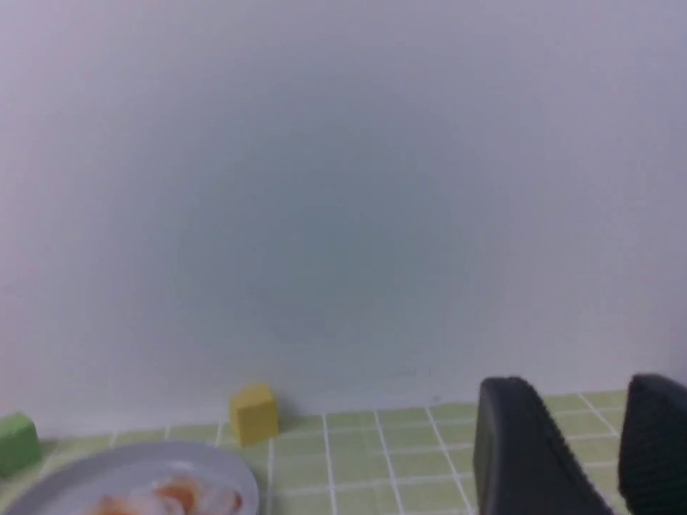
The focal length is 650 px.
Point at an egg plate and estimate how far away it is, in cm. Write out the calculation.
Position in the image: (130, 465)
Edge pixels: (41, 478), (255, 478)
Size in the image = 255 − 41 = 214 px
Real size ≈ 16.8 cm
Distance from the camera = focal length × real size / size in the image = 650 × 16.8 / 214 = 51.0 cm
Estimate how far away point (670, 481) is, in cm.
10.2
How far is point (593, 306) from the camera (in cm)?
60.4
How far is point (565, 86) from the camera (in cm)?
54.5
